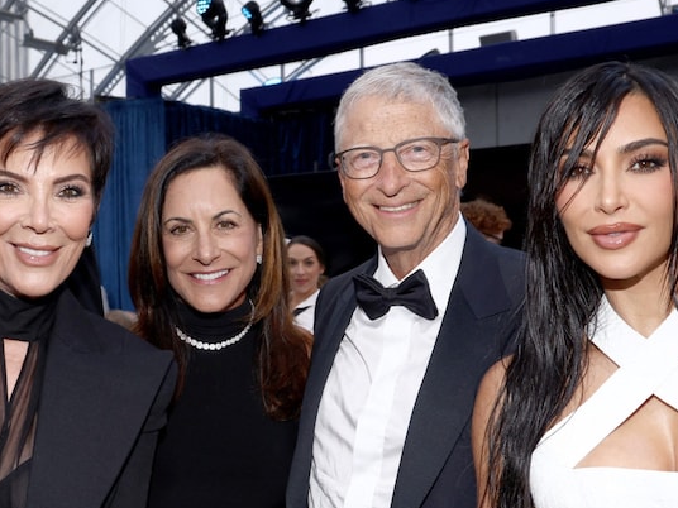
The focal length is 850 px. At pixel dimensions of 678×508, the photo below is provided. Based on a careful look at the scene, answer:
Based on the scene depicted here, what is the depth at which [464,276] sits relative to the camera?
2108 millimetres

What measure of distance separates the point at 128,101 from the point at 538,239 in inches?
357

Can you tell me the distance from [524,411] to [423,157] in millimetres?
750

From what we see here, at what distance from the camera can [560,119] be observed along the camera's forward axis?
1646mm

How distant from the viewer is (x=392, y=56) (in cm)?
1306

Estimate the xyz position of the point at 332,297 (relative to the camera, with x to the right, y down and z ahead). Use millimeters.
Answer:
(-21, 128, 2514)

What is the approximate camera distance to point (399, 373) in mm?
2079

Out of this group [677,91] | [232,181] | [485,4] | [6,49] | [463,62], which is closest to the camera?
[677,91]

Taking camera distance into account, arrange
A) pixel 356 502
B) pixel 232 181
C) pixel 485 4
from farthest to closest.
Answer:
pixel 485 4 → pixel 232 181 → pixel 356 502

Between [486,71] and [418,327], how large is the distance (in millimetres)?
7554

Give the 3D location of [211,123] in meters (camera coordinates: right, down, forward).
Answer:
(-1.66, -1.71, 11.10)

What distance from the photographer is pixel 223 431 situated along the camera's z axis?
2276 millimetres

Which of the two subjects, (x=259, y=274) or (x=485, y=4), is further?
(x=485, y=4)

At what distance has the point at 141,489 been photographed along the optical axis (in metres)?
1.74

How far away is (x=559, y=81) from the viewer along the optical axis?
10.2 m

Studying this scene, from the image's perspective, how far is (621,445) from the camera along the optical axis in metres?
1.60

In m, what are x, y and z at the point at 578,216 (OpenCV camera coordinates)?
(0.44, -0.07, 1.61)

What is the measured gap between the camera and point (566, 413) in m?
1.70

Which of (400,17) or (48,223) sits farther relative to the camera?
(400,17)

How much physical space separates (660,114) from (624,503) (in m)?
0.70

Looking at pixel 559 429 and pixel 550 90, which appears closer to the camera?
pixel 559 429

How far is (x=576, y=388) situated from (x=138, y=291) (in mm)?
1274
